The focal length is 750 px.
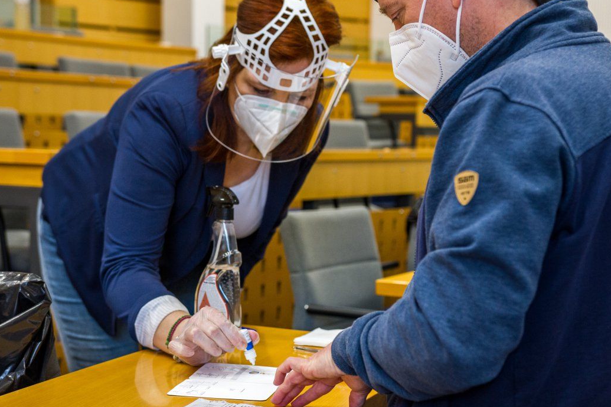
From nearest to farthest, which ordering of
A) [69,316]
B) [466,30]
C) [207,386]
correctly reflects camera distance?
[466,30], [207,386], [69,316]

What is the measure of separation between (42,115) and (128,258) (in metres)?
3.44

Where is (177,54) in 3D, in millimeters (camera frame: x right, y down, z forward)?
(-1434, -1676, 8390)

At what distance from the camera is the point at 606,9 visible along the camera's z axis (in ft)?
30.1

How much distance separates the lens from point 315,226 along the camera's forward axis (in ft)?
8.13

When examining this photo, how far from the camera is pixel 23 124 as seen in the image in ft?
14.8

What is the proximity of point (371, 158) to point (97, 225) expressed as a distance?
7.15ft

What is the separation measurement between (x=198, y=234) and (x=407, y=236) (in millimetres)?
2285

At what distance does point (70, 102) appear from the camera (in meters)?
4.63

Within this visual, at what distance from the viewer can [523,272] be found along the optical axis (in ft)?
2.42

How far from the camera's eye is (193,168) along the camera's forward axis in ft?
5.03

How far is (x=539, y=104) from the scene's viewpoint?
75 centimetres

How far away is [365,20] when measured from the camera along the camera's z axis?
1206 cm

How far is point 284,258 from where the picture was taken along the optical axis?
3114mm

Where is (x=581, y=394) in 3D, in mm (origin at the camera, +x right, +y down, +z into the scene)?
(296, 205, 804)

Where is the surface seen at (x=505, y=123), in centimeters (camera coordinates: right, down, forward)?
(20, -8, 76)

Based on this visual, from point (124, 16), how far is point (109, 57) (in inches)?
124

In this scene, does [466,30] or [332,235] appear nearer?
[466,30]

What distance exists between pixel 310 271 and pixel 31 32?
20.2 ft

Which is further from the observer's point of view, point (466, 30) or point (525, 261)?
point (466, 30)

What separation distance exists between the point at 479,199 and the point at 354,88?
7.92 meters

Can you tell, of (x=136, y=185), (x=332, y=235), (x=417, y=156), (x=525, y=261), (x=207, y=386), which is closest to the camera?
(x=525, y=261)

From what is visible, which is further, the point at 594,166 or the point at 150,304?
the point at 150,304
